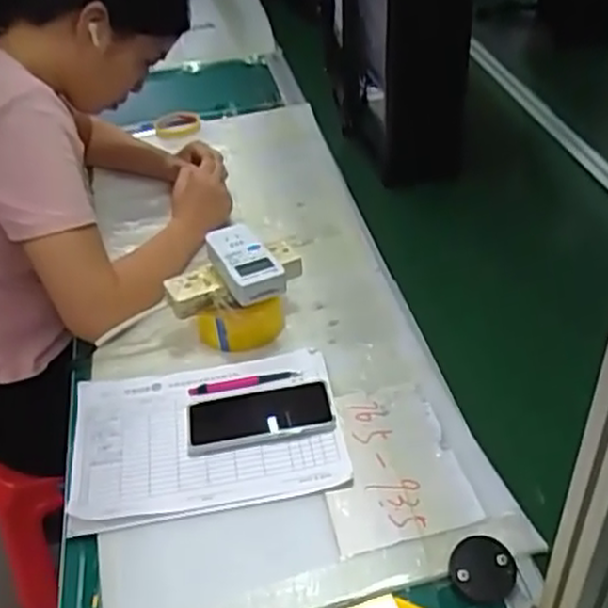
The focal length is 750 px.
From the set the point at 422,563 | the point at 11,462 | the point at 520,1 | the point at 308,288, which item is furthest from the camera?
the point at 520,1

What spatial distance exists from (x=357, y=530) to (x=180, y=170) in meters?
0.703

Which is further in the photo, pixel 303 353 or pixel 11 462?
pixel 11 462

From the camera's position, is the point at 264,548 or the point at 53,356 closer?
the point at 264,548

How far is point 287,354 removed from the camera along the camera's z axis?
0.914 metres

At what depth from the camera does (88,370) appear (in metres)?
0.983

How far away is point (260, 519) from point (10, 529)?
69.3cm

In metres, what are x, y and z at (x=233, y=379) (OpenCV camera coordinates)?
(-0.084, 0.092, 0.899)

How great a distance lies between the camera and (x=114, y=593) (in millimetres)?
692

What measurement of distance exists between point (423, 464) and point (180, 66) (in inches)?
50.01

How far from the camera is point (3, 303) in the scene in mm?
1051

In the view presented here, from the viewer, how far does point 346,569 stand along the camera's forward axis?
685 millimetres

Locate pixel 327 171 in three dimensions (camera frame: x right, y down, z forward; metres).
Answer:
(0.041, -0.231, 1.331)

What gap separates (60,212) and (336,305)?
0.362 metres

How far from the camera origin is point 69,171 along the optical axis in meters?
0.955

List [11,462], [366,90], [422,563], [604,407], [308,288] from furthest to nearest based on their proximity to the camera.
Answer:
[366,90] → [11,462] → [308,288] → [422,563] → [604,407]

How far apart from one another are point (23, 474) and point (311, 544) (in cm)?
67.9

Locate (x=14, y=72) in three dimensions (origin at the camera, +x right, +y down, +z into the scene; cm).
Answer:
(-35.2, -28.2, 95.0)

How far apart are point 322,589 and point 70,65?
2.569 ft

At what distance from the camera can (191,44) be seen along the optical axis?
81.12 inches

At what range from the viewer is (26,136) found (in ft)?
3.005

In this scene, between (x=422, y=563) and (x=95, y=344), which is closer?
(x=422, y=563)

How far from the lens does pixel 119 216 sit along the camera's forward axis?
1.259 m
